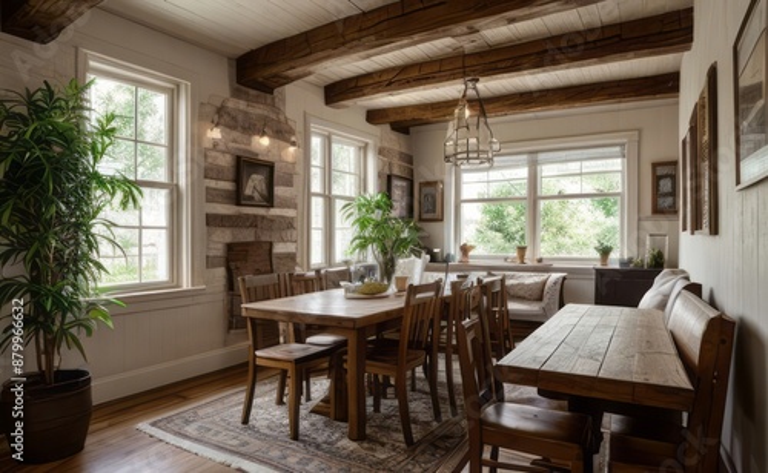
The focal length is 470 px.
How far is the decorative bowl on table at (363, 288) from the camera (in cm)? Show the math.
Edges: (343, 291), (389, 288)
Actual span ~ 34.1 cm
Apparent span = sqrt((389 - 343)**2 + (291 - 288)**2) = 46 px
Distance from the camera = focal length * actual span / apparent span = 470 * 34.1 / 46 = 348.4 cm
